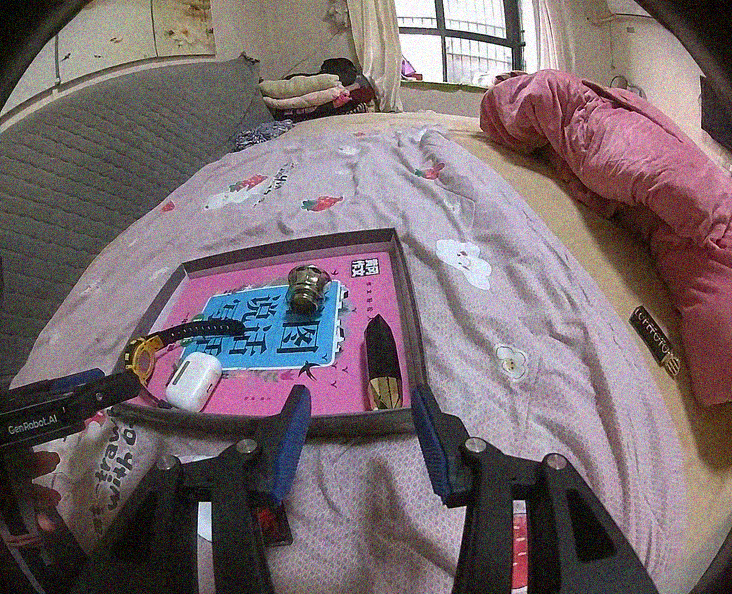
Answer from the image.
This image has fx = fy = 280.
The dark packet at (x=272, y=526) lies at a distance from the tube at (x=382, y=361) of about 140 millimeters.
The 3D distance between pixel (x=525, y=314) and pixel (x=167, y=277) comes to 486 millimeters.
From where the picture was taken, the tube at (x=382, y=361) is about 194 millimeters away.
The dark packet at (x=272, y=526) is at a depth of 141 millimeters.
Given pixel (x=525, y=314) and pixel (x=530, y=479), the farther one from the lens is pixel (x=525, y=314).
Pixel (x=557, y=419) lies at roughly 169 millimeters from the camera.
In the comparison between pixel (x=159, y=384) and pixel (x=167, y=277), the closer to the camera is pixel (x=159, y=384).
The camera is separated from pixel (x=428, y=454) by 87 millimeters.
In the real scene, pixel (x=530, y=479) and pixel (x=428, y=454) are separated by 37 millimeters, point to point.
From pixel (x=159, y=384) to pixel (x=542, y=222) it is 578 millimeters.
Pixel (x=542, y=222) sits 383 millimeters from the camera.
